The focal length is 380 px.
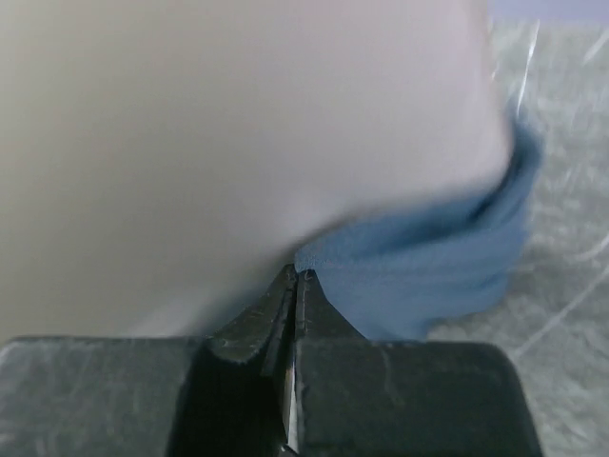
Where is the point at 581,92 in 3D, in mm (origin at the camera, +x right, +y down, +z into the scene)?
(352, -175, 483)

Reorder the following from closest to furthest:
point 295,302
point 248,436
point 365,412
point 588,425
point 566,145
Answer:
point 365,412
point 248,436
point 295,302
point 588,425
point 566,145

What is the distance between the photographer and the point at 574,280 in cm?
43.2

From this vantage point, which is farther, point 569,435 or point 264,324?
point 569,435

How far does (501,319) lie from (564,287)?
0.080 meters

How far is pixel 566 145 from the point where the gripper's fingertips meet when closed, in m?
0.479

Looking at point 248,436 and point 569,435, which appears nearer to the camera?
point 248,436

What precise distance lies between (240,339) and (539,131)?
54.4 centimetres

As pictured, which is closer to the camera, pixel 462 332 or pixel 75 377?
pixel 75 377

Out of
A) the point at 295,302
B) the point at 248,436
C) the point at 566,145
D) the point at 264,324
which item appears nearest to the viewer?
the point at 248,436

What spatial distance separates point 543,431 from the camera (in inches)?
16.01

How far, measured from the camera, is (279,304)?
0.330 ft

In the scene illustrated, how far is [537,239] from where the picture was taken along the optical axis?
46.0 centimetres

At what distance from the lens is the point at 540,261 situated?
452mm

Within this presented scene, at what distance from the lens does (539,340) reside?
0.431 meters

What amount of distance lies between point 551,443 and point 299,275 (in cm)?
43.8

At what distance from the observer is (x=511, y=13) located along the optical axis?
0.553 meters

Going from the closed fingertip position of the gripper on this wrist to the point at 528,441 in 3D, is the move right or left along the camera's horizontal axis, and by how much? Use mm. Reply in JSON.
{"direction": "right", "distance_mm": 22}

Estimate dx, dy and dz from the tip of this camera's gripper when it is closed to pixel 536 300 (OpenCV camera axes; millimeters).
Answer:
(273, 70, 293)

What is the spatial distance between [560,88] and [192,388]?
0.610m

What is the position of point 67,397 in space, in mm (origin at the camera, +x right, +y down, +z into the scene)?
(-20, 14, 31)

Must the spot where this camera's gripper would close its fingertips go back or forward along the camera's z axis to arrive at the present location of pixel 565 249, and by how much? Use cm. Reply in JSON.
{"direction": "forward", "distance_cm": 29.5}

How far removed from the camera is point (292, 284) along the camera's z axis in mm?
119

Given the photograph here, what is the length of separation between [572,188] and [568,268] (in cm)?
9.9

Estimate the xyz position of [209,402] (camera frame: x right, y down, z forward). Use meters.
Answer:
(-0.011, 0.018, 0.039)

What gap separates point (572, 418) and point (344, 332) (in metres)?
0.457

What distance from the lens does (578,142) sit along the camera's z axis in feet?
1.540
